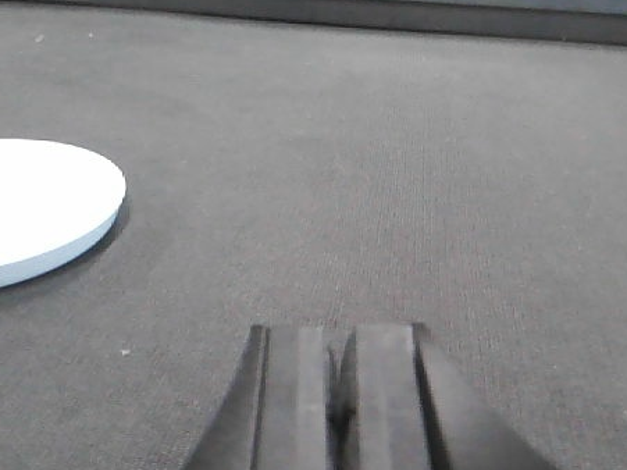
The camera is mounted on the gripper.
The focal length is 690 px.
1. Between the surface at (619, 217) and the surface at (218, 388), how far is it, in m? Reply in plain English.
The vector from the surface at (218, 388) to the surface at (619, 217) has a length of 0.315 m.
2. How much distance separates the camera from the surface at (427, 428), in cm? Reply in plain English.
The surface at (427, 428) is at a depth of 9.1 cm.
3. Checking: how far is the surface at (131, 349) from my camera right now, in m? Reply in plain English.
From the viewpoint of this photo, the surface at (131, 349) is 0.337 m away.
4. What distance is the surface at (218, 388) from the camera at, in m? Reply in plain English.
From the lens, the surface at (218, 388) is about 0.316 m away.
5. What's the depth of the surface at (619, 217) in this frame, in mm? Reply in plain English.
The surface at (619, 217) lies at roughly 480 mm from the camera.
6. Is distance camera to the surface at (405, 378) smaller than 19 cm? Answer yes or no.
Yes
